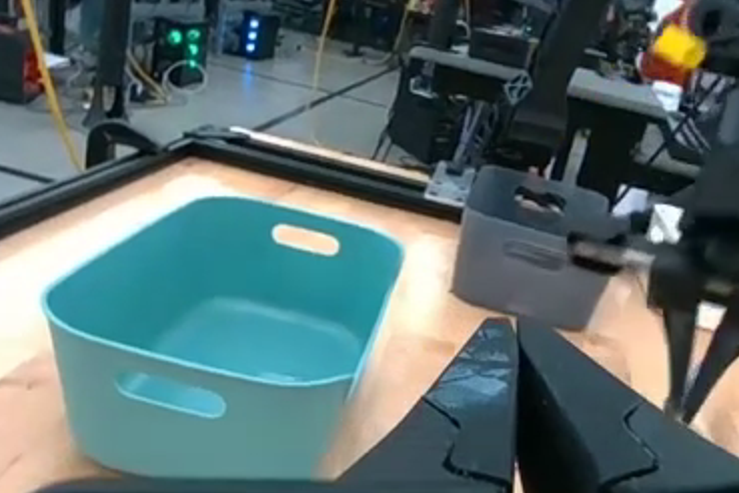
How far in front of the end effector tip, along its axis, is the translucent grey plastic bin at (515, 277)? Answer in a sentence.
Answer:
For the fingertips to be even with the translucent grey plastic bin at (515, 277), the arm must advance 413 mm.
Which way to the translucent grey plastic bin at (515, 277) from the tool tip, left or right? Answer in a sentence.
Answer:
In the photo, the translucent grey plastic bin at (515, 277) is found to the right of the gripper.
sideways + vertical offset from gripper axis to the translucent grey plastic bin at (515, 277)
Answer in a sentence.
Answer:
The gripper should go 49 mm to the right and 161 mm down.
